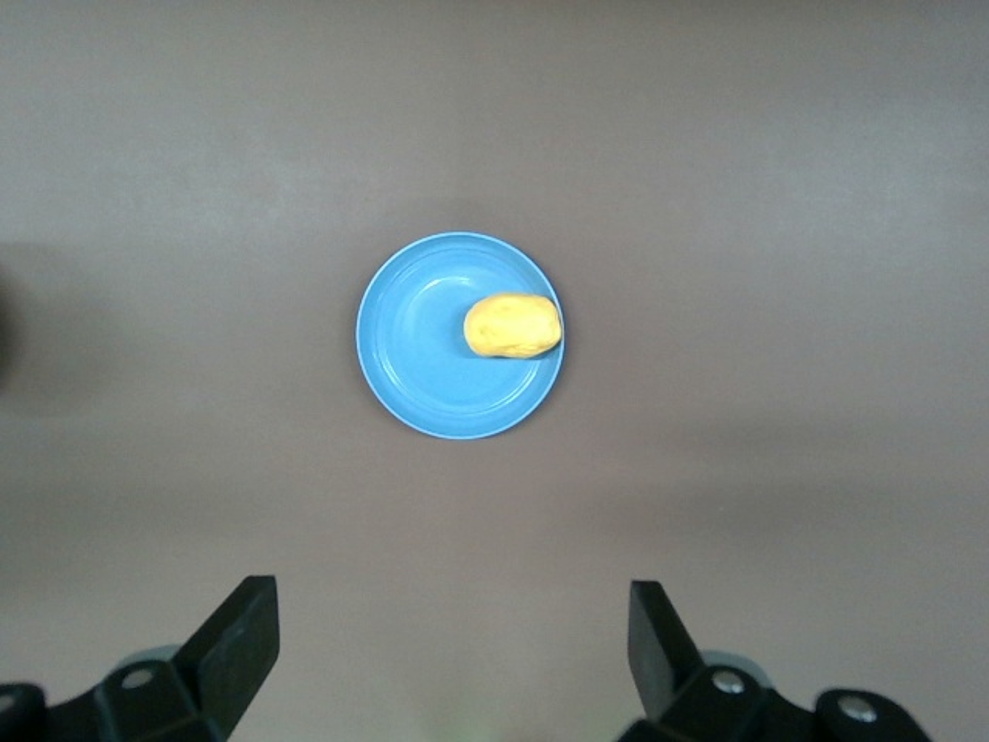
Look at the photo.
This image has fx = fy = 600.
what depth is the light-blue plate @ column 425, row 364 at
around 0.59m

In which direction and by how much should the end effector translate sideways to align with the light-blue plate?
0.06m to the left

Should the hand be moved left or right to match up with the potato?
right

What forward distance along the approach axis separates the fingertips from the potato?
around 0.39m

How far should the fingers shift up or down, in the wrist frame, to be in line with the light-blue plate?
0.02m up

